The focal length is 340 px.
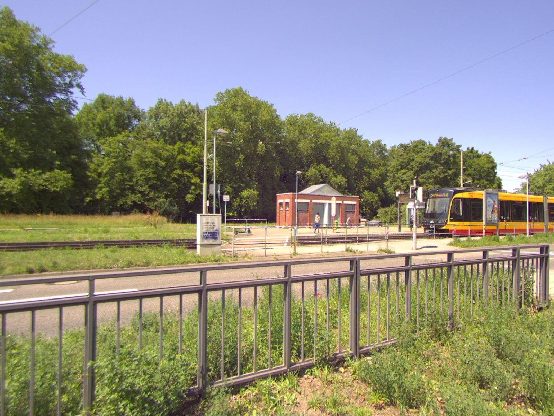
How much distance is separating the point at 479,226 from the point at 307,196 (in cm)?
1507

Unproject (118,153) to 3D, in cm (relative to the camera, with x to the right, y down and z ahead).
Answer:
(-2602, -858, 5705)

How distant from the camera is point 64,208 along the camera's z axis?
4054 cm

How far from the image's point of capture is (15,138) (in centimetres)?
3678

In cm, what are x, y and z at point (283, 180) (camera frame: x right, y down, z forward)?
(128, -569, 7283)

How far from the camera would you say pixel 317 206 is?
34259 millimetres

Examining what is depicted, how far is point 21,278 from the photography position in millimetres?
8215

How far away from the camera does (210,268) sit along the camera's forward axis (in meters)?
10.0

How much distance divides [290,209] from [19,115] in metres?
30.1

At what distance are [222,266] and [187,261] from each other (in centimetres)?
111

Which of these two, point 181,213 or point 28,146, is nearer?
point 28,146

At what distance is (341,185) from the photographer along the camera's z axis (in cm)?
7154

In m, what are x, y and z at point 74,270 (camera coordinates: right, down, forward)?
(-5.32, 1.58, 9.10)

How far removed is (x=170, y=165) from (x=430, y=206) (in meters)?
41.5

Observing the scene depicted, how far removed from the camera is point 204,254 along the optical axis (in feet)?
36.8

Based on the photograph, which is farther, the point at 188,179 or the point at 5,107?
the point at 188,179

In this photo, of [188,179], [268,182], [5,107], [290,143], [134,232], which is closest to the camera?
[134,232]

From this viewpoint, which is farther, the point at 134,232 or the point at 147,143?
the point at 147,143

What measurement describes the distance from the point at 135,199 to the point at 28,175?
41.0ft

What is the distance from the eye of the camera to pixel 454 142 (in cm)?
5951

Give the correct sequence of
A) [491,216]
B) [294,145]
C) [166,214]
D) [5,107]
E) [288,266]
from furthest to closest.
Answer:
1. [294,145]
2. [166,214]
3. [5,107]
4. [491,216]
5. [288,266]

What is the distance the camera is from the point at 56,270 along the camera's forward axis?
893 cm

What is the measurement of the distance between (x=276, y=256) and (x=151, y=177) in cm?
4134
